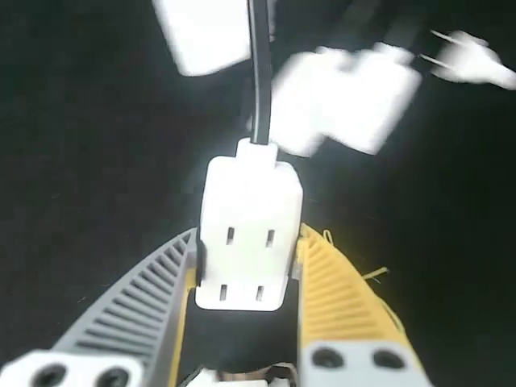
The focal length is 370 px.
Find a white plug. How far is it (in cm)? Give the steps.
Location: (464, 60)
Edges: (467, 82), (473, 36)
Size in the image = √((473 - 467)² + (82 - 36)²) = 46 px
True size ≈ 2.6 cm
Distance = focal length · true size / size in the image = 370 · 2.6 / 46 = 20.9 cm
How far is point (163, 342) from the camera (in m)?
0.084
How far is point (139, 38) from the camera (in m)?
0.203
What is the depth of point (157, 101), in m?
0.213
